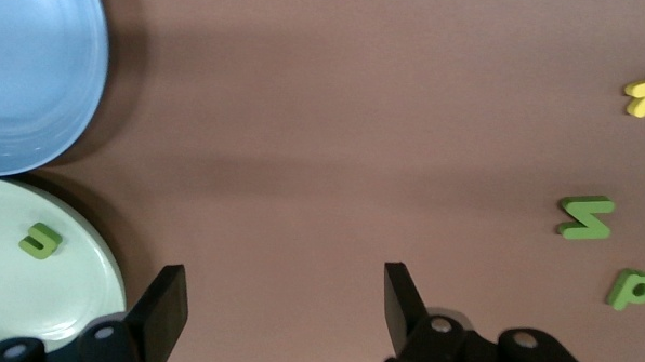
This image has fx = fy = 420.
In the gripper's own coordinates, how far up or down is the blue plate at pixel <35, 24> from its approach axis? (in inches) 4.4 up
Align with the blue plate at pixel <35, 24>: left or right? left
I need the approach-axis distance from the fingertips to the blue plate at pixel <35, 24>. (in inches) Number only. 5.1
